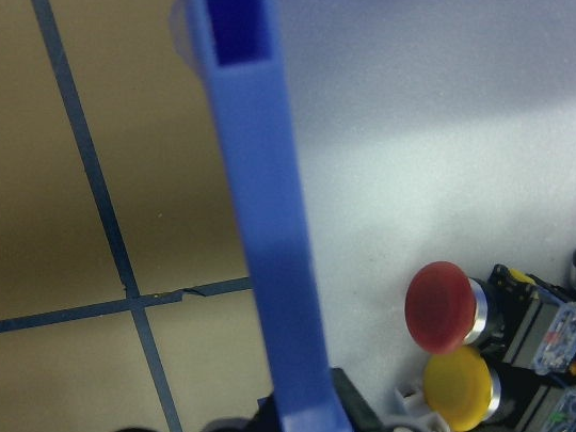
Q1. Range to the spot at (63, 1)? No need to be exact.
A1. 285 millimeters.

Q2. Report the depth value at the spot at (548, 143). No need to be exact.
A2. 216 millimeters.

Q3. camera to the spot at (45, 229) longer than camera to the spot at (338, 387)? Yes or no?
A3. Yes.

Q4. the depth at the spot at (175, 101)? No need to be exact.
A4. 313 millimeters.

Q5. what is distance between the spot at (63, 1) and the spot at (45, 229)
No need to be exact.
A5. 148 millimeters.

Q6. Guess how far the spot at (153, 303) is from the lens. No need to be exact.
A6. 363 millimeters.

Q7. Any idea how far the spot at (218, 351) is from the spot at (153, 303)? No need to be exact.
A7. 64 millimeters.

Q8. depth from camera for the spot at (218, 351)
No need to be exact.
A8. 383 millimeters.

